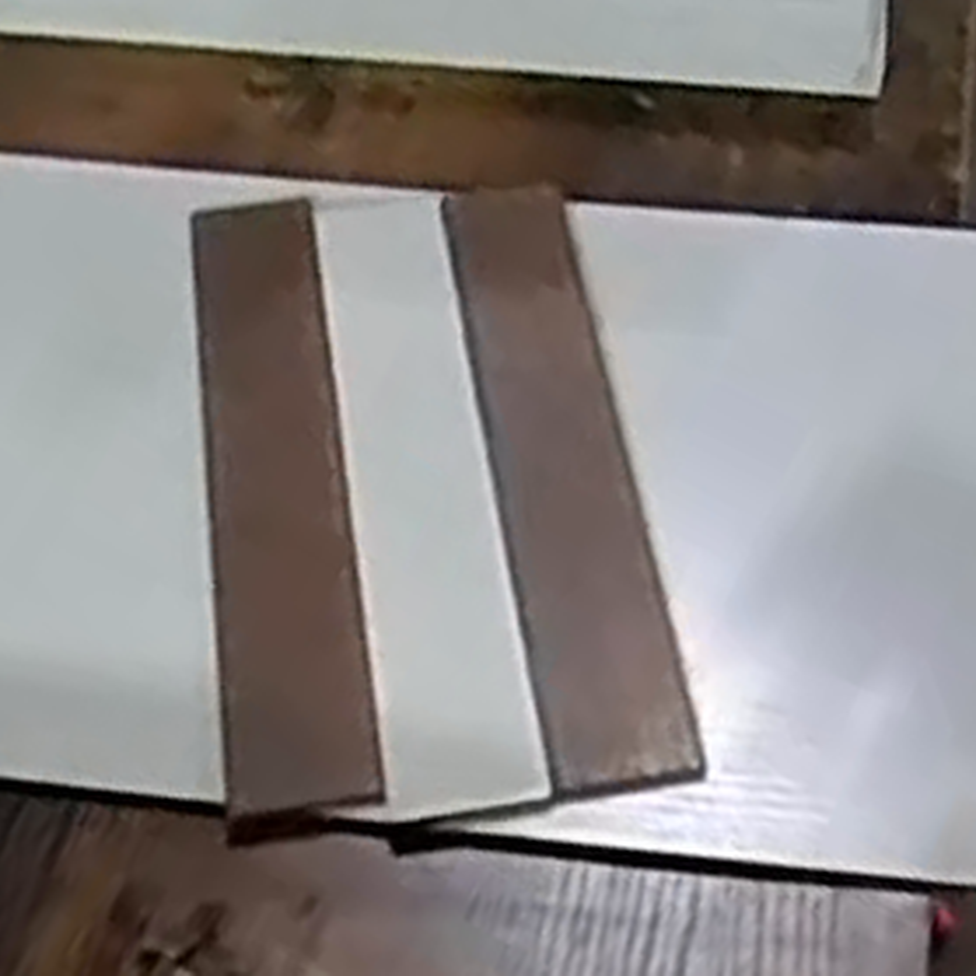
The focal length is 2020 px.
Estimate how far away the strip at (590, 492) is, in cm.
73.4
